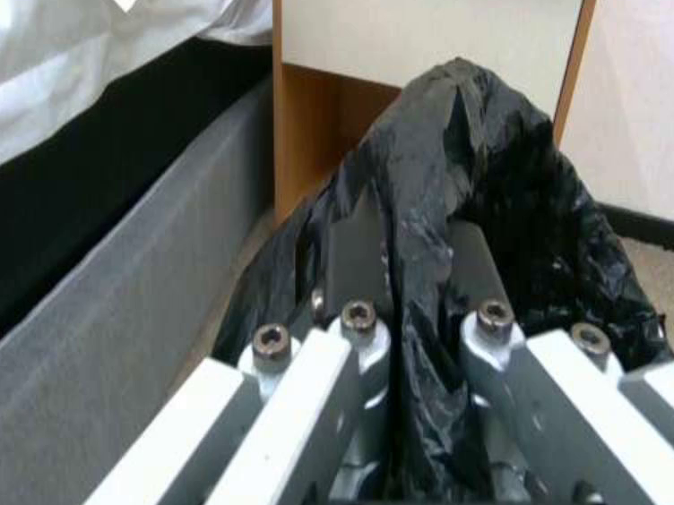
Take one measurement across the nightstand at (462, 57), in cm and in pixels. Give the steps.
Physical size ≈ 40.0 cm
Edges: (273, 57), (580, 57)
Apparent size = 580 - 273 = 307 px
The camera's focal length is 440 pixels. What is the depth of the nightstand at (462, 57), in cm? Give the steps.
Depth = focal length * physical size / apparent size = 440 * 40.0 / 307 = 57.3 cm
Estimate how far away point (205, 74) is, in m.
0.616
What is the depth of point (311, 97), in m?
0.767
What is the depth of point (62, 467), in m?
0.405
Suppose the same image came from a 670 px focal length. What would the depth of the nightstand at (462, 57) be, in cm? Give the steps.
Depth = focal length * physical size / apparent size = 670 * 40.0 / 307 = 87.3 cm
